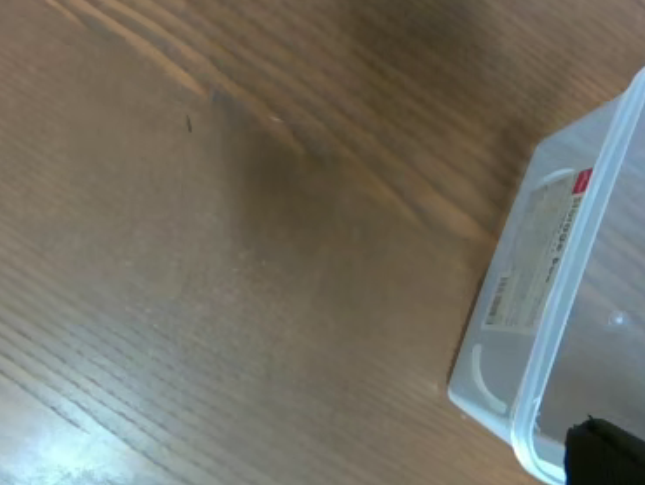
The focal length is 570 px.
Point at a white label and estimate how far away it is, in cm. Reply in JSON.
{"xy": [539, 246], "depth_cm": 25.6}
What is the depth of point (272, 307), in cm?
30.5
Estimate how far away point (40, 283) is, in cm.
28.9
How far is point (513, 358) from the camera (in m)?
0.24
